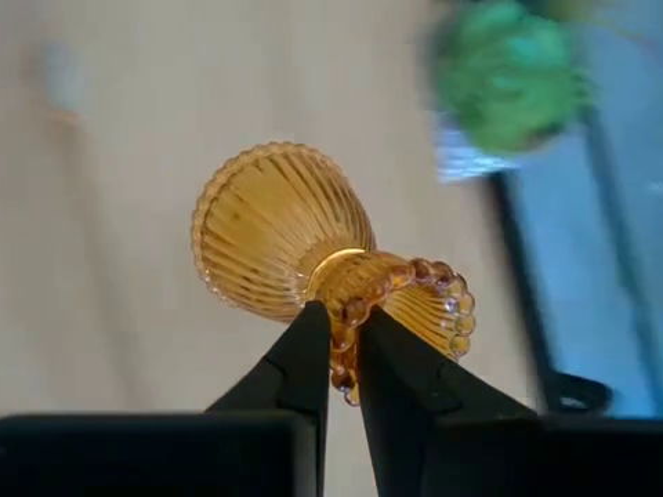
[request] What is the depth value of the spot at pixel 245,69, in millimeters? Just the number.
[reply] 380
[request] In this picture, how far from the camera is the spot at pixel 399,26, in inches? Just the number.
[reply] 14
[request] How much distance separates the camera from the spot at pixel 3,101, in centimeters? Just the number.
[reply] 32
